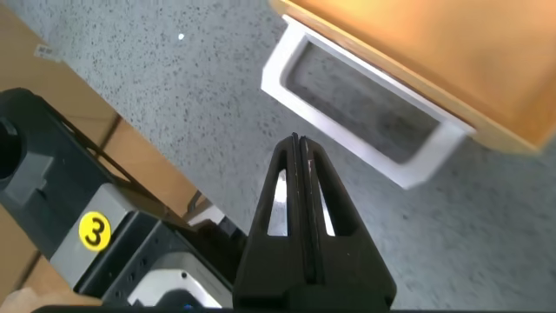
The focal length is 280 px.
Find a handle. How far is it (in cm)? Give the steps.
Pixel: (410, 173)
Edge pixels: (271, 54), (443, 161)
Size in the image = √((443 − 271)² + (161 − 54)²) = 203 px
Real size ≈ 14.7 cm
Distance from the camera = focal length × real size ÷ size in the image = 280 × 14.7 ÷ 203 = 20.3 cm
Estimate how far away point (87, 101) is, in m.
1.098
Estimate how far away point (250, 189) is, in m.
0.268
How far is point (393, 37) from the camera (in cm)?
22.6
